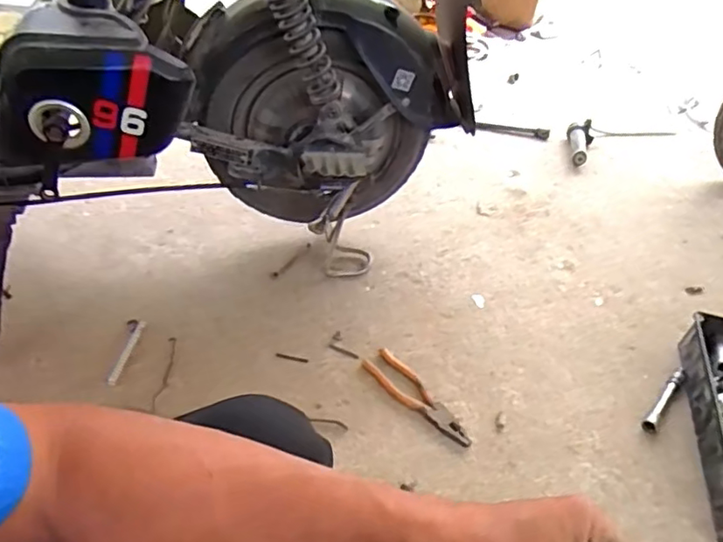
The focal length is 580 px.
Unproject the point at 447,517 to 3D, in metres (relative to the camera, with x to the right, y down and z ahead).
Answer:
(0.048, 0.138, 0.326)

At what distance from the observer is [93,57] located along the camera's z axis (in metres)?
0.682

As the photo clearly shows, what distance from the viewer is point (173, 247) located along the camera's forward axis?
984 mm

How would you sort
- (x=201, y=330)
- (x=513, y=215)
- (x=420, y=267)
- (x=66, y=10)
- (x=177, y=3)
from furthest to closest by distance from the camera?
(x=513, y=215) > (x=420, y=267) > (x=201, y=330) > (x=177, y=3) > (x=66, y=10)

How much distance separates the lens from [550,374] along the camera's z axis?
2.829 ft

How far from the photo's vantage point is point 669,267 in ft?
3.403

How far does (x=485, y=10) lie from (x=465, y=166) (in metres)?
0.563

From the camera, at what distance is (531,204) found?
1.132 m

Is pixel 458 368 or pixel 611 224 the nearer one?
pixel 458 368

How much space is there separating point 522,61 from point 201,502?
1.467m

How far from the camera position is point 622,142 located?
4.297ft

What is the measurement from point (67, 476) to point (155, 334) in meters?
0.542

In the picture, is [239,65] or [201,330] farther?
[201,330]

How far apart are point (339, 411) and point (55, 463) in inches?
19.79

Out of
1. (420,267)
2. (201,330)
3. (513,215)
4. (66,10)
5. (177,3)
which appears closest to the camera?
(66,10)

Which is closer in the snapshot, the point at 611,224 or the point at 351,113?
the point at 351,113

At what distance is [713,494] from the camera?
732mm

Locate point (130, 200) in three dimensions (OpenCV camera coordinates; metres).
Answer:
(-0.399, -0.122, 1.032)

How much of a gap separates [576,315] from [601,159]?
46.9cm

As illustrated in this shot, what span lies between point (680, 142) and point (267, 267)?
1015 mm

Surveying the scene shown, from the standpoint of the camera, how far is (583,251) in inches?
41.78

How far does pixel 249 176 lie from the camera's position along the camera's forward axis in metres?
0.849

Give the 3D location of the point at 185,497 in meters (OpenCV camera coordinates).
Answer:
(-0.097, 0.125, 0.328)
